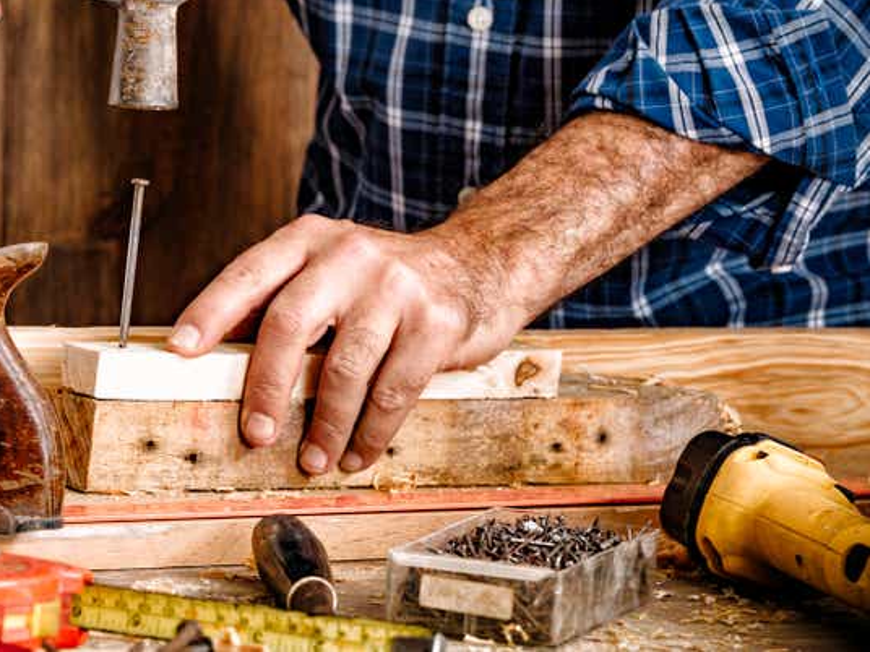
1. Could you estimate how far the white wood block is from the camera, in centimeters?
approx. 102.9 cm
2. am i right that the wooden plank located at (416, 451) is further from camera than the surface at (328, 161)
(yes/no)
no
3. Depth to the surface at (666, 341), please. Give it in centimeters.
approx. 121.3 cm
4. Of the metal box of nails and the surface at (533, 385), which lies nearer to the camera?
the metal box of nails
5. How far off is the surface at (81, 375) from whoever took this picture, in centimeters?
approx. 102.8 cm
